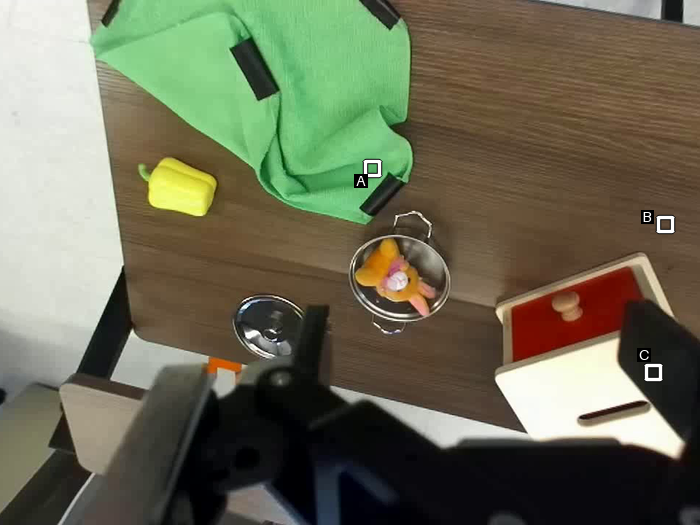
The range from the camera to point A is 50 cm.
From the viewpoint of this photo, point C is 14 cm away.
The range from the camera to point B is 46 cm.
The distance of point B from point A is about 27 cm.
